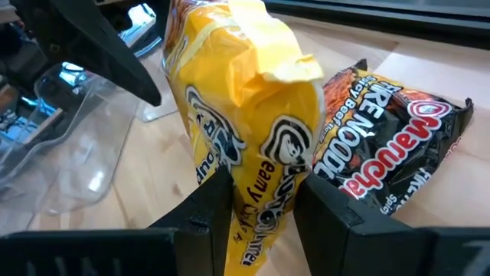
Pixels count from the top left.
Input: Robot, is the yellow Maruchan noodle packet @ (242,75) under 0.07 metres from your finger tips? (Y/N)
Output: Y
